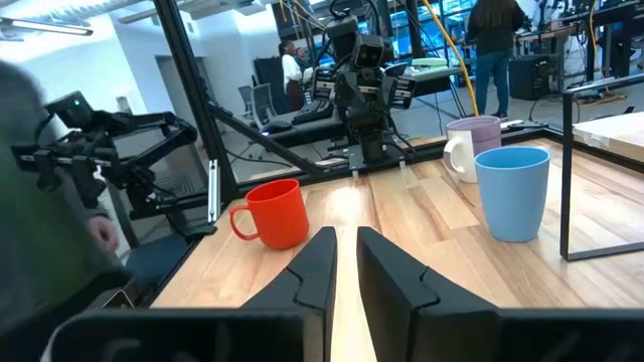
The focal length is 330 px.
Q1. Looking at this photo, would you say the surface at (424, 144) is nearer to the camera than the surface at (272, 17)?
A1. yes

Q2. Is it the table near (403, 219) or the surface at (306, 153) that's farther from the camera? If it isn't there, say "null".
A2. the surface at (306, 153)

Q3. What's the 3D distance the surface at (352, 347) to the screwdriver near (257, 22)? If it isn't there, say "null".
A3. null

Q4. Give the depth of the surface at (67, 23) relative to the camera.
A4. ~4196 mm

